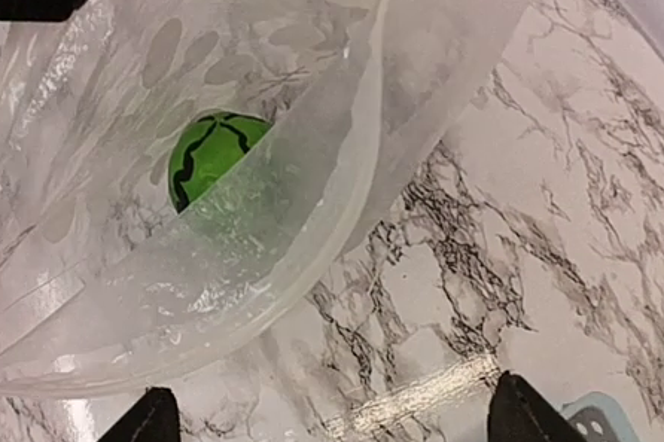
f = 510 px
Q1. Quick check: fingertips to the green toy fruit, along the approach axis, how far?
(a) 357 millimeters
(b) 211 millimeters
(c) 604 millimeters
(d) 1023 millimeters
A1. (b)

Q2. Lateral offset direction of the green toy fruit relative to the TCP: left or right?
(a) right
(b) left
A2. (b)

